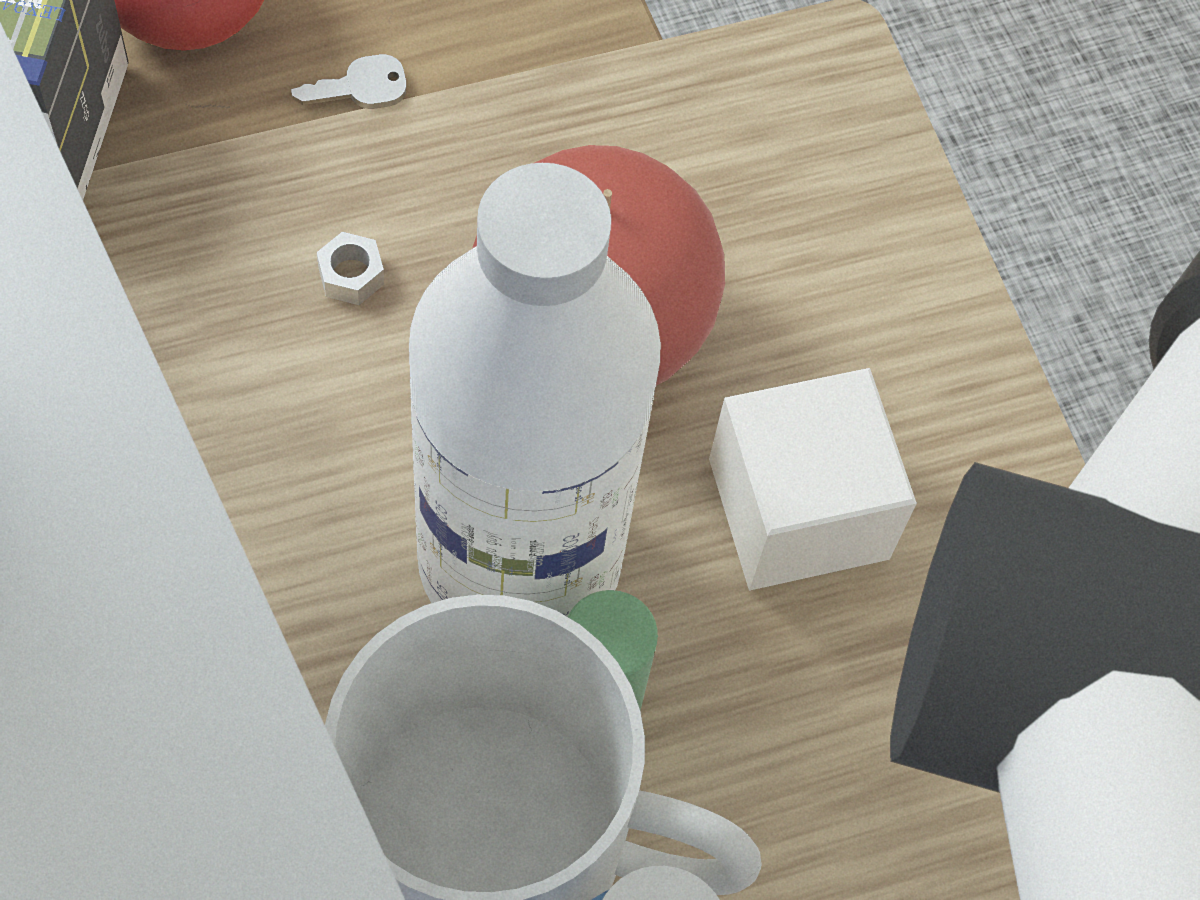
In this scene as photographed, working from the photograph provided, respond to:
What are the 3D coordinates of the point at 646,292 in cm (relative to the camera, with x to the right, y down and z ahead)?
(1.4, -4.6, 63.0)

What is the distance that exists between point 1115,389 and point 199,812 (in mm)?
1558

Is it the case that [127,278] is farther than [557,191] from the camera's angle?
Yes

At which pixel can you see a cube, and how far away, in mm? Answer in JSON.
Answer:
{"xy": [810, 478], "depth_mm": 628}

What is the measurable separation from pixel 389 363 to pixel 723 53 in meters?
0.166

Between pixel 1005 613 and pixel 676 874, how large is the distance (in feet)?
0.557

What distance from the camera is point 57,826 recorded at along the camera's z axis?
26.9 centimetres

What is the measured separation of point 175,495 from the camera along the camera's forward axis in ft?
0.947

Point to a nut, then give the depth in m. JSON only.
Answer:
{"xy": [345, 252], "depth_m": 0.697}

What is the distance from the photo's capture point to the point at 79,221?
30.5 cm

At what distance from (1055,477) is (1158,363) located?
0.281 metres

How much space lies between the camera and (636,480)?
587 mm

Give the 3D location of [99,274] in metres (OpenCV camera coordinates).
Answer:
(-0.070, -0.025, 0.302)

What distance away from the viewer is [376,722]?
1.972ft

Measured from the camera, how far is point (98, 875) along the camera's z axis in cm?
26.6

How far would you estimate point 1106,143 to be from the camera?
185.5cm

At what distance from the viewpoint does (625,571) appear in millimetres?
661

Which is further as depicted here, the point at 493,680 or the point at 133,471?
the point at 493,680

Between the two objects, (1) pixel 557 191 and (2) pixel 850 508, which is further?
(2) pixel 850 508
